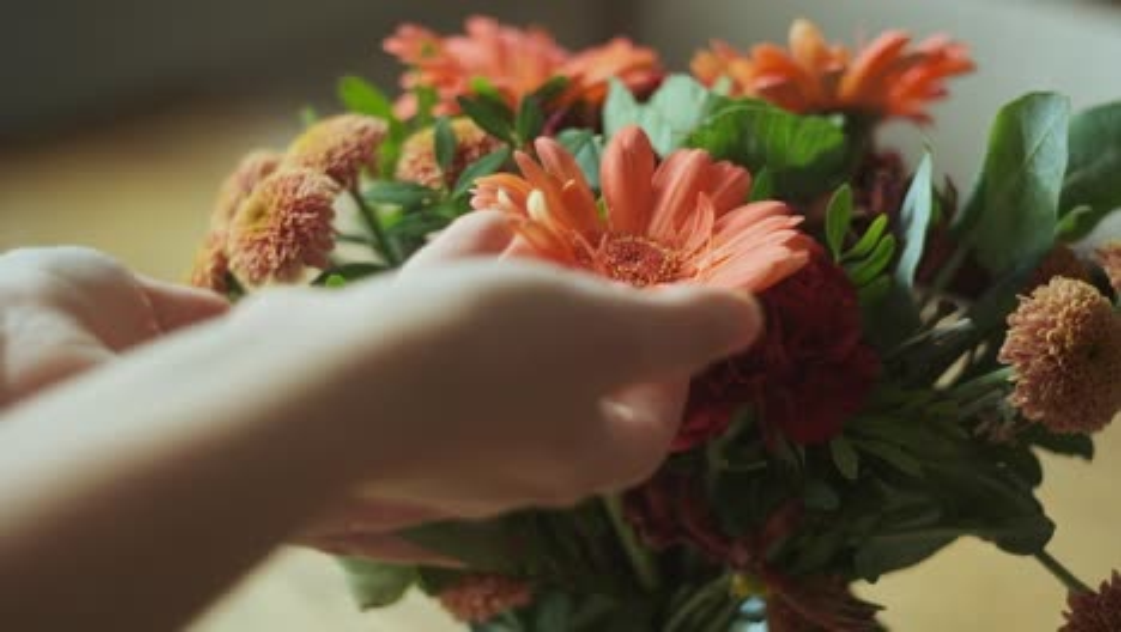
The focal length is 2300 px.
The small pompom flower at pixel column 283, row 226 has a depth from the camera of 65.8 centimeters.
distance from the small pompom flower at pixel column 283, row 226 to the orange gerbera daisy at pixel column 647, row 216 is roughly 11.2 centimeters
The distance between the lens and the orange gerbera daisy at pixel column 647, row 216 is 61.5 centimeters.
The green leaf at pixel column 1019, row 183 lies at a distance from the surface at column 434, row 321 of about 29.2 centimeters.
